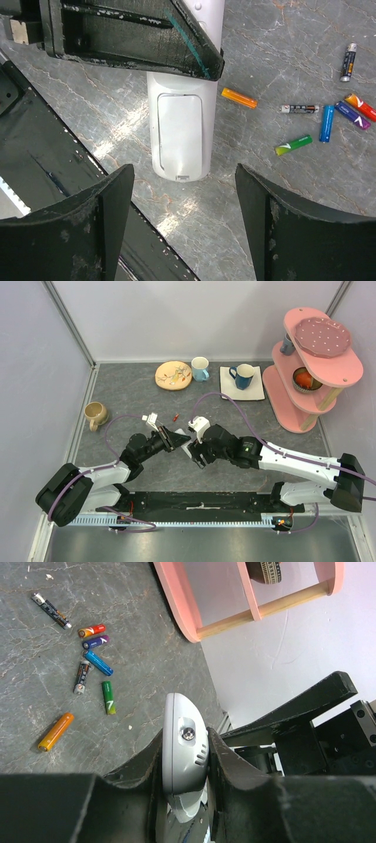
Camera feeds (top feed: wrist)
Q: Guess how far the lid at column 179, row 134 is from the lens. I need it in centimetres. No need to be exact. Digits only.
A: 15
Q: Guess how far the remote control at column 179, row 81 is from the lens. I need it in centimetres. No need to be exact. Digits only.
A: 14
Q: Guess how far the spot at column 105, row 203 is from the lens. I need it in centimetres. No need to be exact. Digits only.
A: 9
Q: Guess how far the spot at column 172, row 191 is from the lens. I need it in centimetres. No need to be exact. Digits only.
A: 29
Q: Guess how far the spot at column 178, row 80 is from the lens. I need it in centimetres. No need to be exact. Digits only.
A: 14
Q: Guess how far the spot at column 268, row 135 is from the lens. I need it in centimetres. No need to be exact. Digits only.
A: 28
